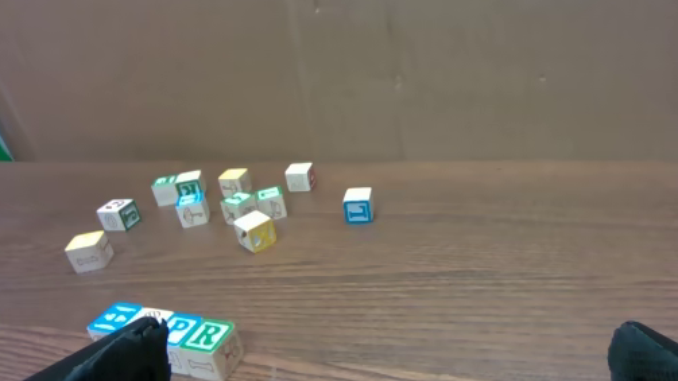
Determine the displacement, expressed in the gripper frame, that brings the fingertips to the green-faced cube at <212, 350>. 5.3 inches left, 6.4 inches down and 6.1 inches forward in the gripper frame.
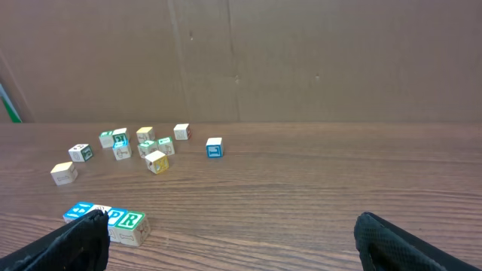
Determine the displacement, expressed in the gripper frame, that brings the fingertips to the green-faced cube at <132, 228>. 5.3 inches left, 6.4 inches down and 6.1 inches forward in the gripper frame.
